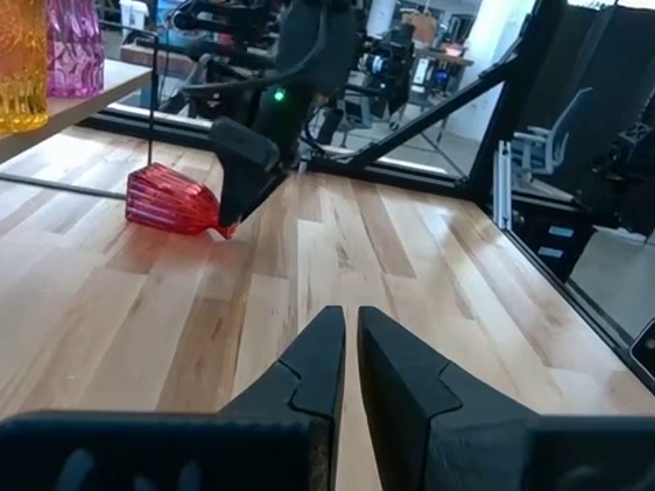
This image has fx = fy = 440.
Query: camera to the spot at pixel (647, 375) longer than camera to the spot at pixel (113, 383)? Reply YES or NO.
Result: YES
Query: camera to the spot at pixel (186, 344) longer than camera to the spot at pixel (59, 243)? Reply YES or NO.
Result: NO
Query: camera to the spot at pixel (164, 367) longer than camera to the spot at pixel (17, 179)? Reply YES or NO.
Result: NO
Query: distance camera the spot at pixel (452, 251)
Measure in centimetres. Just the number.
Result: 57.0
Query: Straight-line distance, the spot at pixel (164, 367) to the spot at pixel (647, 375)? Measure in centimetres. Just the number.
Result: 41.1
